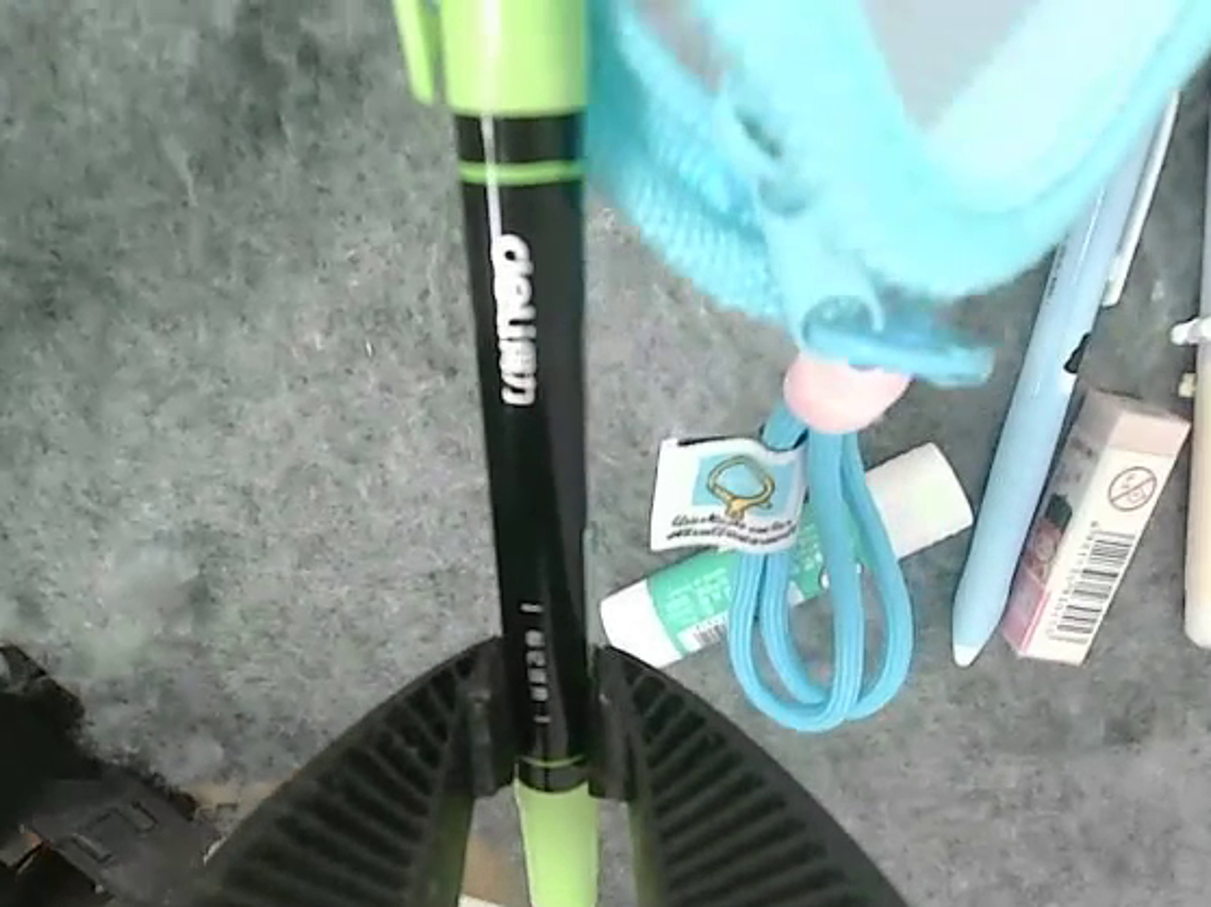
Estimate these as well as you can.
- If the goal is to get the eraser nearer the photo's vertical midline, should I tap its right or left side?
(A) right
(B) left
- (A)
- With only leftward moves allowed in the camera's view, which of the eraser or the white-and-green tube should be moved to close the gap between them?
(A) the eraser
(B) the white-and-green tube
- (A)
- To blur out the white-and-green tube for privacy, which half of the image can stay sharp, right or left?
(A) right
(B) left
- (B)
